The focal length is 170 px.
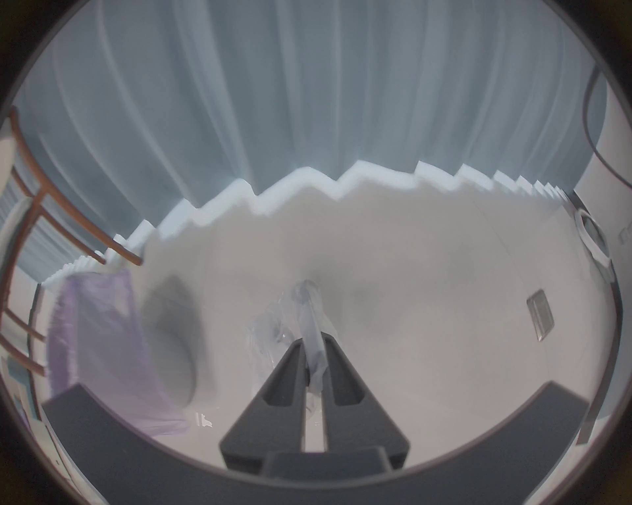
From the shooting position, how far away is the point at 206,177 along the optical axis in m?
0.394

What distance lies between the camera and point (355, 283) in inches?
12.89

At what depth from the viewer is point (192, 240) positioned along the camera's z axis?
1.437 feet

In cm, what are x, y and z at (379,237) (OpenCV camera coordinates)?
(15.0, -3.6, 38.1)

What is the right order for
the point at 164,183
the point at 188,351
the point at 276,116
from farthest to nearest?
the point at 164,183
the point at 276,116
the point at 188,351

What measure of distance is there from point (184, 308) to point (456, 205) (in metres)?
0.786

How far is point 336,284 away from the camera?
1.084 ft

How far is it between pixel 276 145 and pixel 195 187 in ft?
0.801

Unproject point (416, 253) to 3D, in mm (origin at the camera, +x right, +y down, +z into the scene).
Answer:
(228, 2, 347)

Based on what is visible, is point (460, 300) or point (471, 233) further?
point (471, 233)

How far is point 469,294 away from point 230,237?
587 millimetres

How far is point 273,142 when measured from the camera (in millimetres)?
369

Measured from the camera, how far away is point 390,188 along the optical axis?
1.534 ft

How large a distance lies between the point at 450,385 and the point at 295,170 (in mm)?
632

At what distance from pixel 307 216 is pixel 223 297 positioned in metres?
0.279

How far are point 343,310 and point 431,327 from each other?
171 millimetres

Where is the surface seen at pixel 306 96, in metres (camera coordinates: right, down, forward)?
(-0.019, -0.351, 0.300)

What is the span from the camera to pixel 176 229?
0.477 meters

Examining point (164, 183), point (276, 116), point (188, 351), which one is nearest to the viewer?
point (188, 351)

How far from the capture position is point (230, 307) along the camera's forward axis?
32.2cm

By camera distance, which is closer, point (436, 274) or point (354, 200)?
point (436, 274)

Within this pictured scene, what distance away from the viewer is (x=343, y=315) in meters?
0.297

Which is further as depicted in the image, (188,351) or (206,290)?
(206,290)
